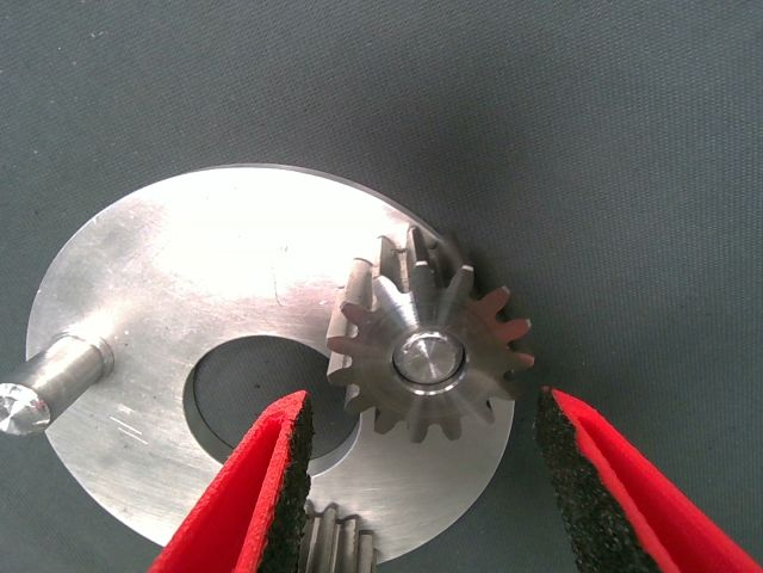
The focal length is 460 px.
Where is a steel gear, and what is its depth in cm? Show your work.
Pixel: (422, 355)
Opposite edges: (344, 290), (502, 398)
Size in pixels = sqrt((502 - 344)^2 + (398 - 290)^2) = 191 px
Real size ≈ 3.9 cm
Distance = focal length * real size / size in pixels = 460 * 3.9 / 191 = 9.4 cm
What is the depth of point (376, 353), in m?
0.095
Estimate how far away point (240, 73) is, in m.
0.104
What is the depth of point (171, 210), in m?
0.110
